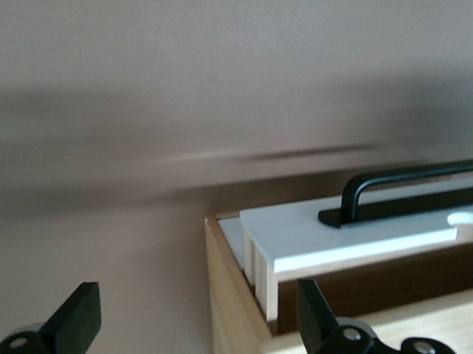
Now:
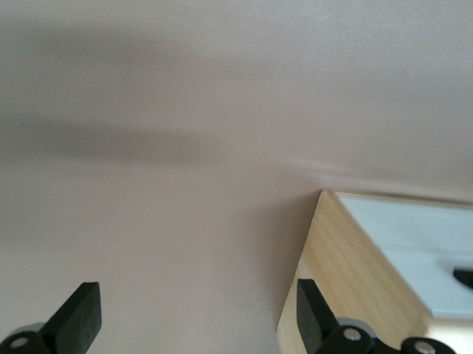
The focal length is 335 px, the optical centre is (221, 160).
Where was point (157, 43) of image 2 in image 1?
[0, 93]
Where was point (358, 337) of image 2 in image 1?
on the gripper
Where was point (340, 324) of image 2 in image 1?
on the gripper
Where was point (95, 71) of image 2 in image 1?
out of view
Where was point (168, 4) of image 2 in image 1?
[3, 53]
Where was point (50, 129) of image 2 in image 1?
out of view
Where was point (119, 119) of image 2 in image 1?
out of view
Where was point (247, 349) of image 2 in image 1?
out of view
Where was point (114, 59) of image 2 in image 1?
out of view
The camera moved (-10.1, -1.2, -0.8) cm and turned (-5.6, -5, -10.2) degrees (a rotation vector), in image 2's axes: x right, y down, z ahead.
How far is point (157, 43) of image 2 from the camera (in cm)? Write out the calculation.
Match in image 1: (0, 93)
Lens distortion: small
Without the rotation = (0, 93) rotated by (5.6, 5, 10.2) degrees = (51, 27)
Disparity in x = 51 - 157 = -106 px
Pixels from centre = 51 - 221 = -170 px
Depth = (focal length * move right - pixels from centre * move ahead) / disparity = (335 * (-10.1) - (-170) * (-0.8)) / (-106) = (-3383.5 - 136) / (-106) = -3519.5 / (-106) = 33.2 cm
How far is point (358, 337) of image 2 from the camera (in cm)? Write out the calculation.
Match in image 1: it moves with the camera, so can't triangulate
Depth by eye ~ 10.1 cm
